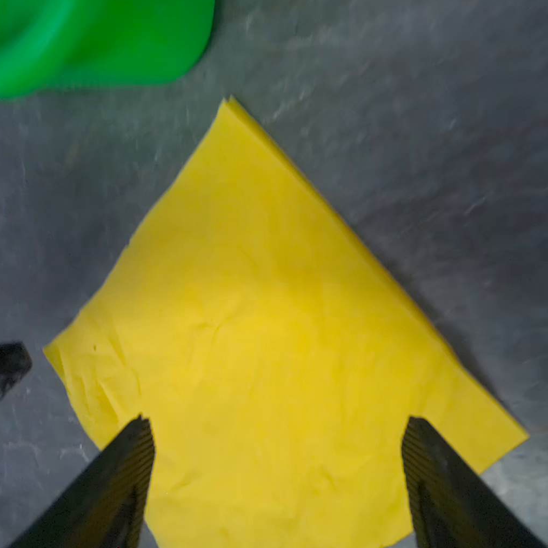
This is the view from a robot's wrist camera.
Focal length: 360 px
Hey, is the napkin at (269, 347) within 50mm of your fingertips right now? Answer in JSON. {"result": false}
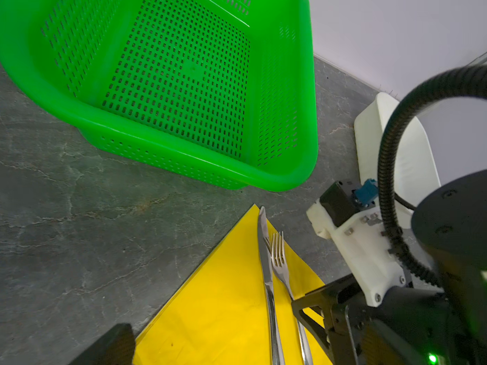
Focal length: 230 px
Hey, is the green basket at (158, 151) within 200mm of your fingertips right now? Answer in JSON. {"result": true}
